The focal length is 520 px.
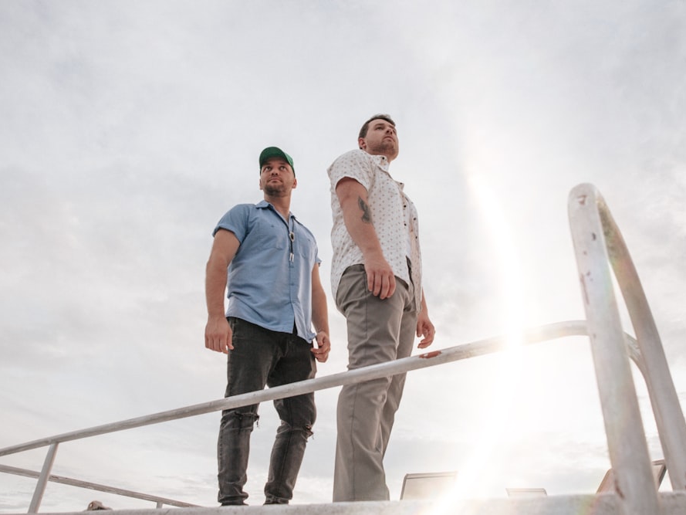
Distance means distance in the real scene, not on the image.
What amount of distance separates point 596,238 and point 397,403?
1.61 m

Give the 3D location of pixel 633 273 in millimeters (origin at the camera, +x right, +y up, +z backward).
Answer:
(607, -34, -1071)

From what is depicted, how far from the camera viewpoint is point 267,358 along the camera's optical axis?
2786mm

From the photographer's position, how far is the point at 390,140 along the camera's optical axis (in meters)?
2.97

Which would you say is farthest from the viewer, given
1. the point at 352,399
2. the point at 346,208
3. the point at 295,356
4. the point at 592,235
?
the point at 295,356

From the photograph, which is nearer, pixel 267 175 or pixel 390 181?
pixel 390 181

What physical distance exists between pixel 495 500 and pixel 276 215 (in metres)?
2.57

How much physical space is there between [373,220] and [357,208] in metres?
0.23

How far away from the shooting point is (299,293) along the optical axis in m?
3.12

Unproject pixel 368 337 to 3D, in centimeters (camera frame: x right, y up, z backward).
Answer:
(11, -33, -213)

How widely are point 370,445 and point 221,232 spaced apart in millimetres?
1648

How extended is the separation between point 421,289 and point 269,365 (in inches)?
36.3

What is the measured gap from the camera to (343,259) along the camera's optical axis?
98.2 inches

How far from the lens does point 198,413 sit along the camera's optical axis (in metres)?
2.10

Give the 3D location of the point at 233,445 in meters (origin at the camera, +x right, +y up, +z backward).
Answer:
(-0.52, -0.90, -2.47)

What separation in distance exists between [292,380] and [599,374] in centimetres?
228

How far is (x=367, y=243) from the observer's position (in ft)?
7.50

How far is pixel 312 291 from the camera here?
3.59m

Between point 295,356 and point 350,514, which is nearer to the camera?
point 350,514

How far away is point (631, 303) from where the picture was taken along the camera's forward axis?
107 cm

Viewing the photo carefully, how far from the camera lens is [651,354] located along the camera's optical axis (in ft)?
3.47

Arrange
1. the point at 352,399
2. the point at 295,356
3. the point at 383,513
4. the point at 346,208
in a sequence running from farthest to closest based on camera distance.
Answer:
1. the point at 295,356
2. the point at 346,208
3. the point at 352,399
4. the point at 383,513

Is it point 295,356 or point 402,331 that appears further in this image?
point 295,356
